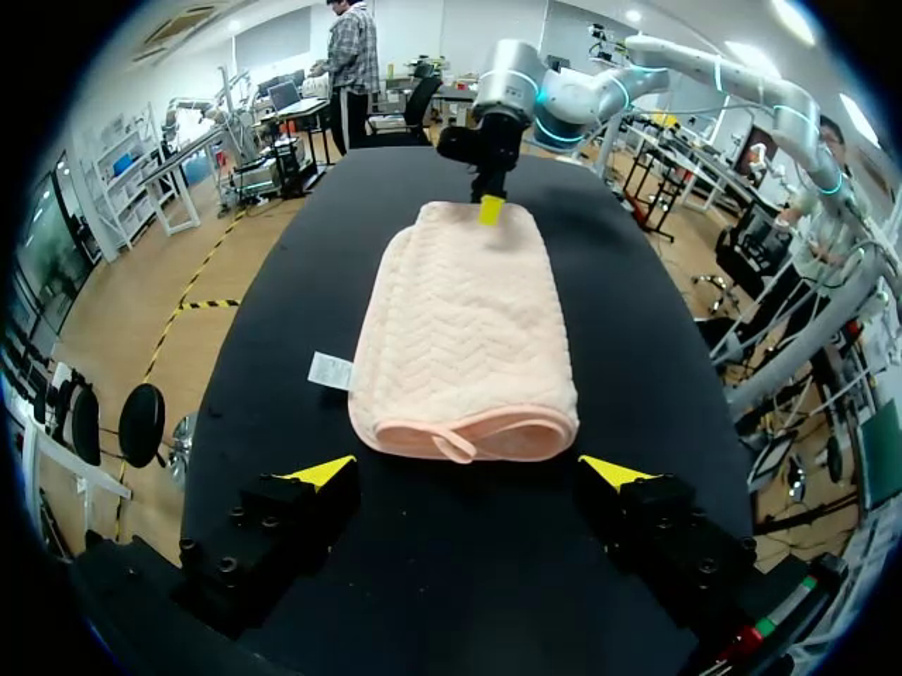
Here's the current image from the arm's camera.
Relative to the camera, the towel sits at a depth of 10.7 inches.
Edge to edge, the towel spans 8.4 inches.
